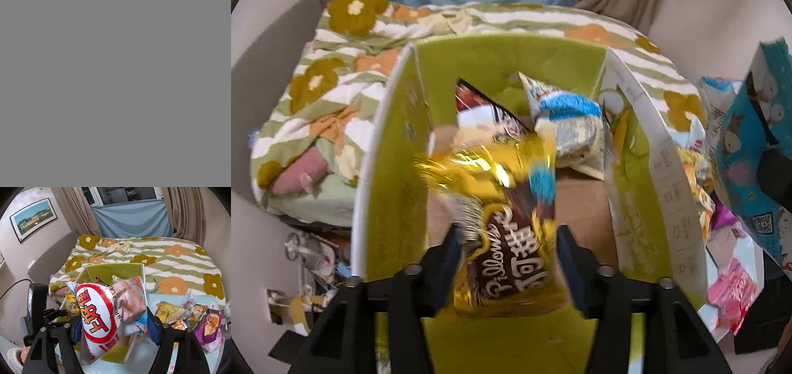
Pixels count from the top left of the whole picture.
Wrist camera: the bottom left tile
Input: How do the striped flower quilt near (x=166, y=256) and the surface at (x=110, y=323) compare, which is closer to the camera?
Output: The surface at (x=110, y=323) is closer.
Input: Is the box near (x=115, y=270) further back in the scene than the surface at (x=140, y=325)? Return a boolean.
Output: true
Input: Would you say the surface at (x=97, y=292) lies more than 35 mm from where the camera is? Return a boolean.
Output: true
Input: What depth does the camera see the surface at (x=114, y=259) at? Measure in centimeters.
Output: It's about 90.1 cm away.
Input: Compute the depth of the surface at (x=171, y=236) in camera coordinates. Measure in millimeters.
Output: 1057 mm or so.
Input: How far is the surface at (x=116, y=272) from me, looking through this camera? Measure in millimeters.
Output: 353 mm from the camera.
